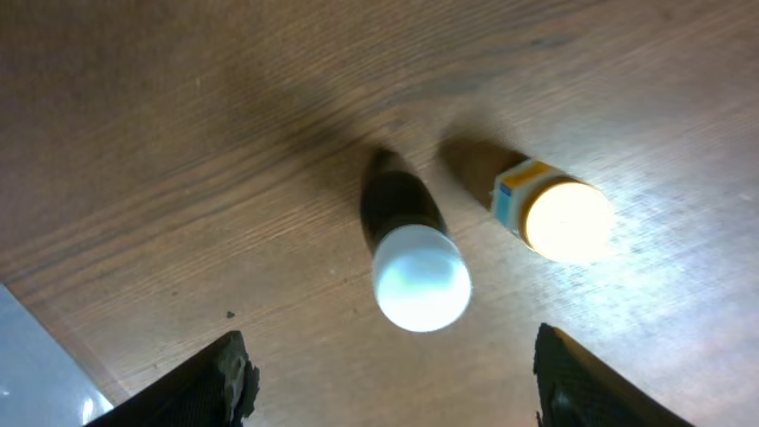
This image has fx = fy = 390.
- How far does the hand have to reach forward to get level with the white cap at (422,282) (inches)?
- Roughly 1.0 in
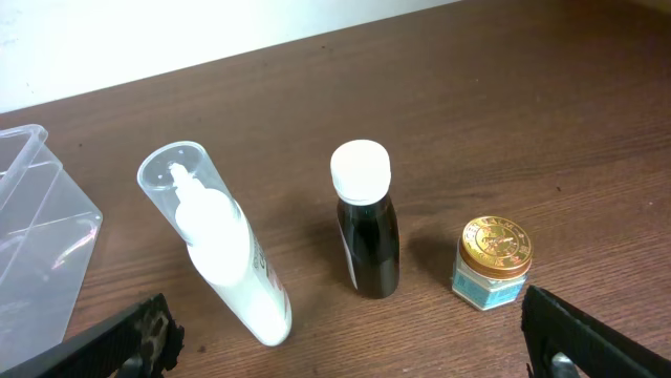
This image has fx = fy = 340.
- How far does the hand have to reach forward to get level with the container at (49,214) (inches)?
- Roughly 6.3 in
